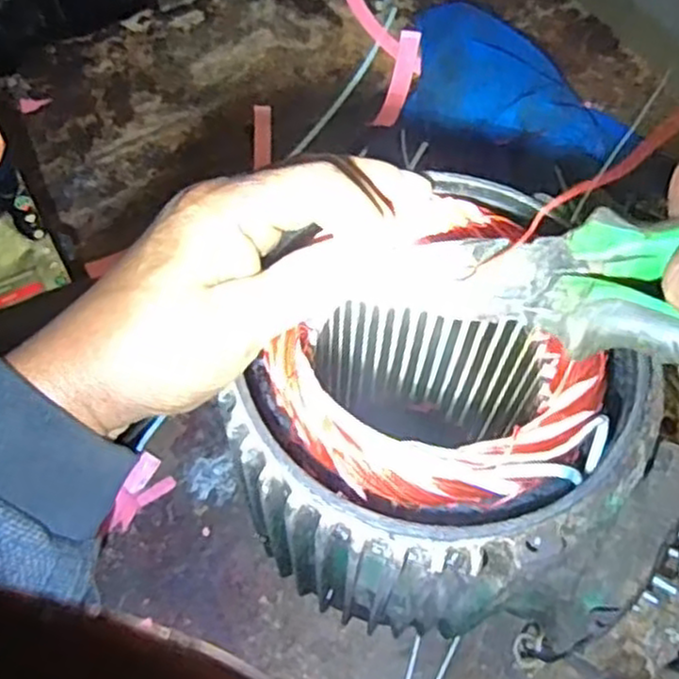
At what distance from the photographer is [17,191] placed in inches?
18.62

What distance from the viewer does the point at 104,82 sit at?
70.6cm

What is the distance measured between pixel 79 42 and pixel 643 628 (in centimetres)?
70.2

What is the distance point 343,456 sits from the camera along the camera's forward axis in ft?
0.933

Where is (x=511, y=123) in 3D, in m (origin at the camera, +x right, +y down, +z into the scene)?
(0.145, -0.183, 0.631)

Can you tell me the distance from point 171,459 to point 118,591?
0.309 feet

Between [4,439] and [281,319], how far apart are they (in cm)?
10.7

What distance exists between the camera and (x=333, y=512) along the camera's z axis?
0.898ft

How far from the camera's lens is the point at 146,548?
49.8 cm

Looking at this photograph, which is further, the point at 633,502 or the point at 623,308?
the point at 633,502

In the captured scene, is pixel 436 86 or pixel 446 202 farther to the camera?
pixel 436 86

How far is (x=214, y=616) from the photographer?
47.8 centimetres

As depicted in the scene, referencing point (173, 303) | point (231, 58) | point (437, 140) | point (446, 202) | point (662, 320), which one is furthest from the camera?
point (231, 58)

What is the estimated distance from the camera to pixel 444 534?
268mm

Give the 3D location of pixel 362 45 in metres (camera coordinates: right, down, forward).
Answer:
(0.022, -0.294, 0.734)

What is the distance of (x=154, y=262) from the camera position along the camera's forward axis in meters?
0.266

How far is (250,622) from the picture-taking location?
1.562ft

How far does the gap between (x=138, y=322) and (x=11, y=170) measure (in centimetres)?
26.7

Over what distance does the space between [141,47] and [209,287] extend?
562 mm

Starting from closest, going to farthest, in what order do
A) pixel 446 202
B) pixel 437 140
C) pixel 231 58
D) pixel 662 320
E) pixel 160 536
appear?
pixel 662 320 → pixel 446 202 → pixel 160 536 → pixel 437 140 → pixel 231 58

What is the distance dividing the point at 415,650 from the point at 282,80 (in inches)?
20.33

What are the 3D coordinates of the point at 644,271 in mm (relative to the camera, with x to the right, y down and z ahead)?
(101, -23, 255)
